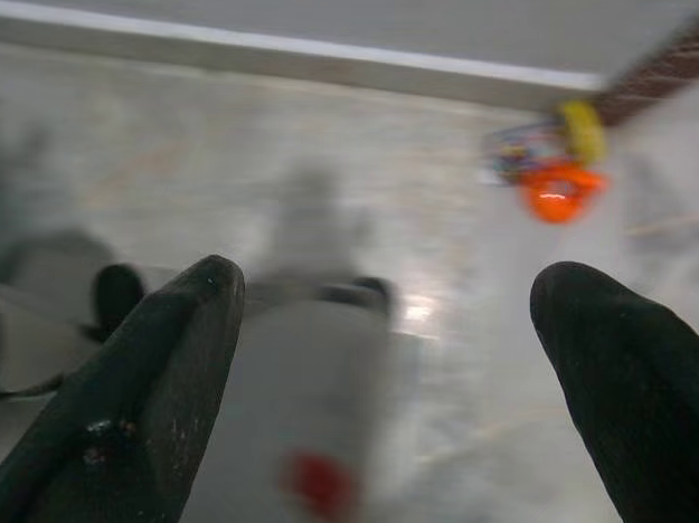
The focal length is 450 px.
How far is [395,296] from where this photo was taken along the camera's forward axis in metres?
0.637

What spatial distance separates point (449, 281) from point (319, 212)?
8.06 inches

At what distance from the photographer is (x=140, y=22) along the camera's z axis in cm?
56.1

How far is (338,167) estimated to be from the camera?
0.640 meters

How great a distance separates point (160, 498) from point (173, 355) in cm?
2.0

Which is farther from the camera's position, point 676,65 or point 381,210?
point 381,210

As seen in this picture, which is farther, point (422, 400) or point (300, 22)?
point (422, 400)

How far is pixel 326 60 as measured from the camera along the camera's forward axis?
1.880ft

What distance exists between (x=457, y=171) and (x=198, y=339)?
602 millimetres

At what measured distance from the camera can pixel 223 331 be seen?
88mm

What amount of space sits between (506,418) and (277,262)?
383mm

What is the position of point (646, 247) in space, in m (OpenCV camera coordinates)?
(0.410, -0.019, 0.625)

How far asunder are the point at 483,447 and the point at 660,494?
626mm

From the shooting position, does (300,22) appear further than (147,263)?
No

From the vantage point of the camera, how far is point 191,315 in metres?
0.072

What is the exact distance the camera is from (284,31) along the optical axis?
0.537 m

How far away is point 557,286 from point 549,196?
0.573 m

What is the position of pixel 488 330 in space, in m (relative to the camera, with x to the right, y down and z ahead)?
(0.192, 0.095, 0.631)

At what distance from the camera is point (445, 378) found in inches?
24.88

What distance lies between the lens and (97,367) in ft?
0.202

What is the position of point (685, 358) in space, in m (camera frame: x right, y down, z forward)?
(0.046, 0.013, 0.062)
